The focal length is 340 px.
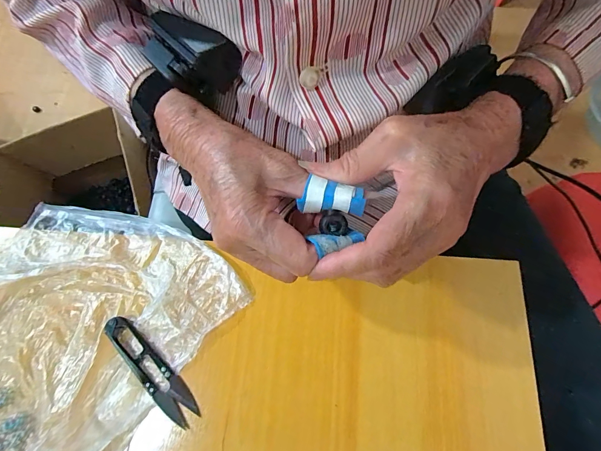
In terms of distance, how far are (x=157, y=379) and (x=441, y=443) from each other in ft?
0.71

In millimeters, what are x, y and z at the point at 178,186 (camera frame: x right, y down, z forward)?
(-127, -41, 352)

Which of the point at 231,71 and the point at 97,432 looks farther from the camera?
the point at 97,432

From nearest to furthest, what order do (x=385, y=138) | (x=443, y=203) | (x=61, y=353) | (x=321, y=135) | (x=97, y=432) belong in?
1. (x=443, y=203)
2. (x=385, y=138)
3. (x=321, y=135)
4. (x=97, y=432)
5. (x=61, y=353)

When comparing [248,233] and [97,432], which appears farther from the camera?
[97,432]

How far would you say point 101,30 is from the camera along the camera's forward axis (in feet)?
0.78

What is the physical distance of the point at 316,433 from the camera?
0.811ft

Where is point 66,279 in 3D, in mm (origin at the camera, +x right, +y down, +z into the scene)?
(-207, 48, 299)

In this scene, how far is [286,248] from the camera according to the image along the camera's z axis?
0.19 meters

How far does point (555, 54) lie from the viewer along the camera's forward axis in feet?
0.71

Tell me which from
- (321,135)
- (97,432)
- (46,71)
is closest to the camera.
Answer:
(321,135)

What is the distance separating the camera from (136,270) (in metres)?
0.30

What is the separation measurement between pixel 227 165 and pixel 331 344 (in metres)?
0.16

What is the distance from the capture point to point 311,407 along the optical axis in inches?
9.98

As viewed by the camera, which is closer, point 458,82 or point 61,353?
point 458,82

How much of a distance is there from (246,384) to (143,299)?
4.39 inches

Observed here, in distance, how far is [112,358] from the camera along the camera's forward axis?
27.2cm

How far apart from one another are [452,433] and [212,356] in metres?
0.19

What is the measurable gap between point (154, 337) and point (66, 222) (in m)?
0.15

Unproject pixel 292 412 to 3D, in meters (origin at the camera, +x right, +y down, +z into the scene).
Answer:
(-0.006, 0.140, 0.253)

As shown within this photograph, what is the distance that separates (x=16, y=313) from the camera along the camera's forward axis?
0.29 meters

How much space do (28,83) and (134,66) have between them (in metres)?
1.18

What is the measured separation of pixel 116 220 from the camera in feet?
1.08
